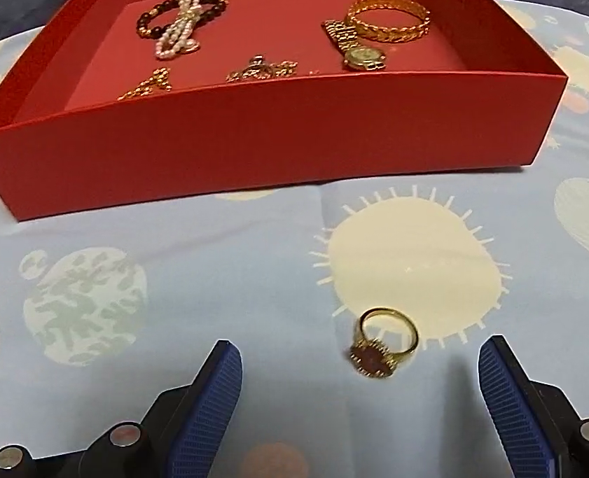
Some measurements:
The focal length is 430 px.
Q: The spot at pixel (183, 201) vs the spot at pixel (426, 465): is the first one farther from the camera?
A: yes
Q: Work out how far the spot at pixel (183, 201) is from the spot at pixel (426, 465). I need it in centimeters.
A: 12.8 centimetres
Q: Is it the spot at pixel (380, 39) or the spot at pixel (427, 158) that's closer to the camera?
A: the spot at pixel (427, 158)
